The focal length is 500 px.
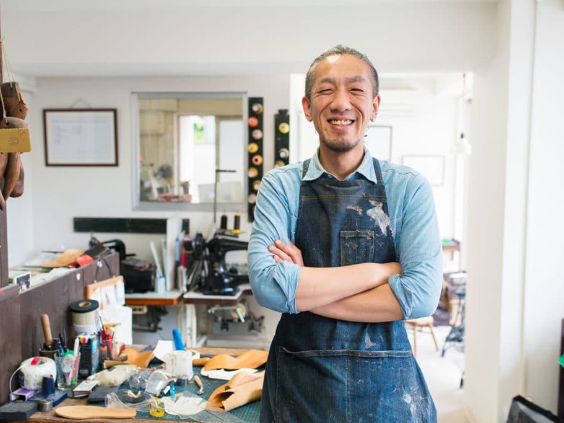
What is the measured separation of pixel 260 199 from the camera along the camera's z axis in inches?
55.0

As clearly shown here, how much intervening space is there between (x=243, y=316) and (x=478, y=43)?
8.91ft

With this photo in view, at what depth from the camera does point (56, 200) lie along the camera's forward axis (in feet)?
14.9

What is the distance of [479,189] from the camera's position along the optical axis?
3426 mm

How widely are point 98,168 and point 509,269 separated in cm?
340

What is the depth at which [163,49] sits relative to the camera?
3366 millimetres

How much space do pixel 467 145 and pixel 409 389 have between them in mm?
4493

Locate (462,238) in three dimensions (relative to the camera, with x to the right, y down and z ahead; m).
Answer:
(2.36, 0.35, 6.62)

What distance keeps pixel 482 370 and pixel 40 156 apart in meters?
4.00

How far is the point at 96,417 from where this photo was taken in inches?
74.5

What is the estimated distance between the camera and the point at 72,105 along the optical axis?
4437 mm

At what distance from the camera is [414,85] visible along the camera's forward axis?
7.13 meters

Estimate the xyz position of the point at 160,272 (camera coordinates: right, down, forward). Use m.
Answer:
(-1.00, 0.50, 4.14)

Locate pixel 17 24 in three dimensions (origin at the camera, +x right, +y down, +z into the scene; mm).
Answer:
(-1807, -1278, 3434)

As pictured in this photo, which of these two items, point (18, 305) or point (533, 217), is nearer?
point (18, 305)

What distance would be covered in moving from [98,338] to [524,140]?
2.54 metres

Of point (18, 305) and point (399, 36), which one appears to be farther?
point (399, 36)

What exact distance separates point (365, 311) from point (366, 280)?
8 centimetres

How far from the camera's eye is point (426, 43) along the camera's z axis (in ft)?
10.4

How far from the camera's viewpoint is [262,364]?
237cm

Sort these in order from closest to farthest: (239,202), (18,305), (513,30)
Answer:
(18,305) < (513,30) < (239,202)

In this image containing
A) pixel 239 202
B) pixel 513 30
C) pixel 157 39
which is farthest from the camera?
pixel 239 202
